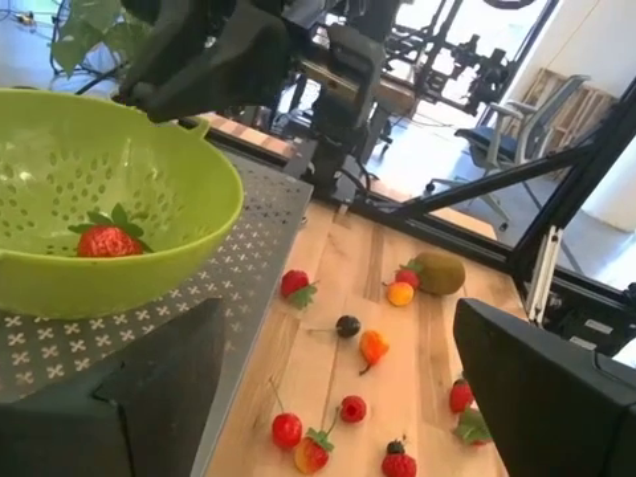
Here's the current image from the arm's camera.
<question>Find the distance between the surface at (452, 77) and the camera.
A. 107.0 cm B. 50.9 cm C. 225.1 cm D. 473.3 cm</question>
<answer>C</answer>
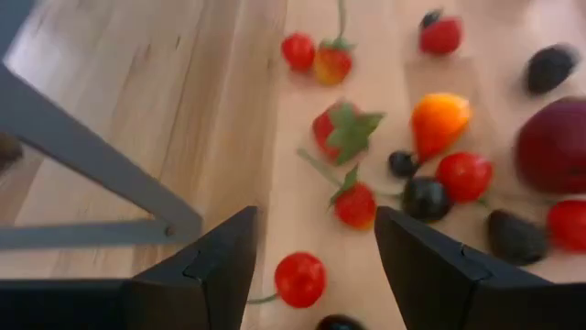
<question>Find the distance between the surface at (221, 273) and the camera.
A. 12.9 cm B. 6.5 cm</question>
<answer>B</answer>
